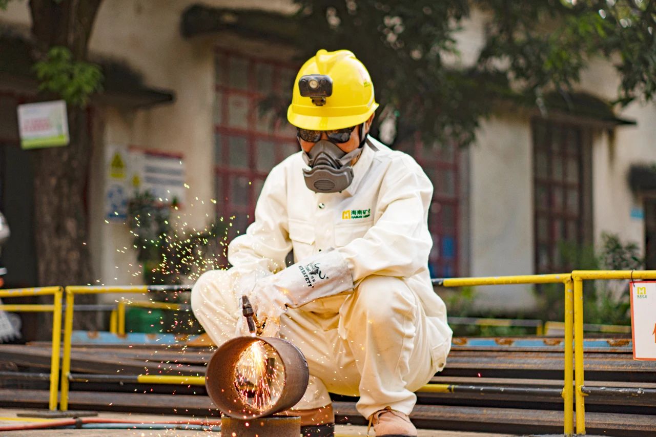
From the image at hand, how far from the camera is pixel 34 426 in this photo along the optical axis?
9.73 metres

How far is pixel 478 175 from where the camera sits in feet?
118

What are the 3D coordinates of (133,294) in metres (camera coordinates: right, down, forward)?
(-2.32, 0.91, 23.91)

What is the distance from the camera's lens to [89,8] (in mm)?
21125

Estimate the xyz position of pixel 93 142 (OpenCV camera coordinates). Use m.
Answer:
(-2.94, -0.96, 25.05)

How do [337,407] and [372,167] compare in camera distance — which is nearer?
[372,167]

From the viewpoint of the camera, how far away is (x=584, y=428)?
8664mm

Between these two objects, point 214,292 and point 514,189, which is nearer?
point 214,292

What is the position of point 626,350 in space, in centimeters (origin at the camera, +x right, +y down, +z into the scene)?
(146, 65, 978)

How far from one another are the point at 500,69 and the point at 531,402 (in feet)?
75.4

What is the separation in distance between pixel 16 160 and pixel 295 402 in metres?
17.5

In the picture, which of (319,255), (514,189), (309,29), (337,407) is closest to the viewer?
(319,255)

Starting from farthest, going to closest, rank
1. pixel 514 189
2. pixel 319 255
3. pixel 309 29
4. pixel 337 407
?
pixel 514 189, pixel 309 29, pixel 337 407, pixel 319 255

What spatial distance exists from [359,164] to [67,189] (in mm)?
12618

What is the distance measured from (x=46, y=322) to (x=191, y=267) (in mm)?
3449

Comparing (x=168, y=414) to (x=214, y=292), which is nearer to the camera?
(x=214, y=292)

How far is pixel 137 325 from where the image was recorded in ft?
76.7

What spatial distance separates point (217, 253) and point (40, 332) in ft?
8.97

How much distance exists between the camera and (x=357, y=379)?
8164 millimetres

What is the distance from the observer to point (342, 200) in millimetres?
8367

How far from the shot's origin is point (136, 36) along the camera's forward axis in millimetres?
25609

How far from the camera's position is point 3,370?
540 inches

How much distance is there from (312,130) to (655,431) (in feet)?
6.34
